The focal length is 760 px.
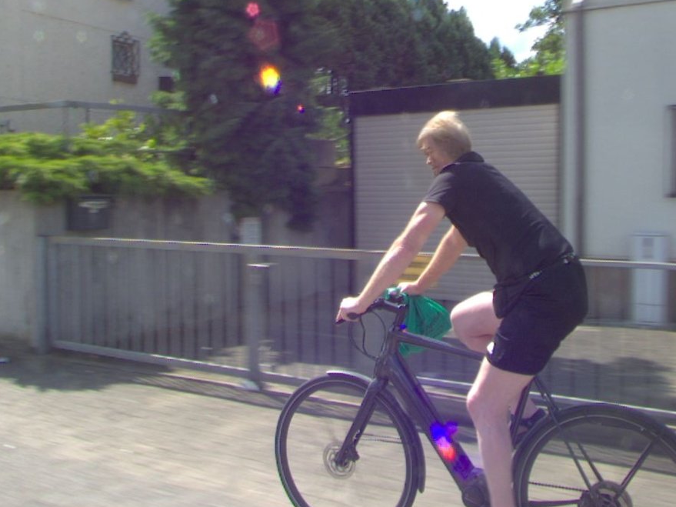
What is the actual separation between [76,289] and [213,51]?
297 cm

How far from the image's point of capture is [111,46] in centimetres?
1661

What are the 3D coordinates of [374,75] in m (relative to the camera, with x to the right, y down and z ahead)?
(0.81, -3.85, 16.78)

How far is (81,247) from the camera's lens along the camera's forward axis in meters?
7.04

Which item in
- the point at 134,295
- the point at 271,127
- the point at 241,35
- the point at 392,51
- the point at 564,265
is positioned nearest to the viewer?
the point at 564,265

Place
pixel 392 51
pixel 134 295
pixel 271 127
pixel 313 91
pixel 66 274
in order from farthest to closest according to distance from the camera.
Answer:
pixel 392 51, pixel 313 91, pixel 271 127, pixel 134 295, pixel 66 274

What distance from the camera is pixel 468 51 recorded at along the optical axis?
68.3ft

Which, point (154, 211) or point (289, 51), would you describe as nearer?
point (154, 211)

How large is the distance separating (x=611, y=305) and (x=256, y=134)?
682cm

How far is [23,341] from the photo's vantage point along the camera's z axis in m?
6.96

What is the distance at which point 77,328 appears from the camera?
7.15m

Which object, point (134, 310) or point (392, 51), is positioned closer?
point (134, 310)

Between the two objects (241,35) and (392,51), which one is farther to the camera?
(392,51)

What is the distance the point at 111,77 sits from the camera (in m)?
16.7

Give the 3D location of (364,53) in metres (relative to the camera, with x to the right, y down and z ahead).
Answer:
(0.59, -4.32, 16.72)

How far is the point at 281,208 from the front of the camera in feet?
31.7

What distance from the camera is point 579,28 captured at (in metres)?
8.12

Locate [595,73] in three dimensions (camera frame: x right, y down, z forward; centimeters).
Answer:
(284, -191, 823)

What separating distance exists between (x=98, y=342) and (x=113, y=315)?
0.32 m

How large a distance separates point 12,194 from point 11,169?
318 mm

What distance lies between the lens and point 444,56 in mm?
19539

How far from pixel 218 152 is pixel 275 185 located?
775 millimetres

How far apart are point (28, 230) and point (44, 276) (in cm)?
44
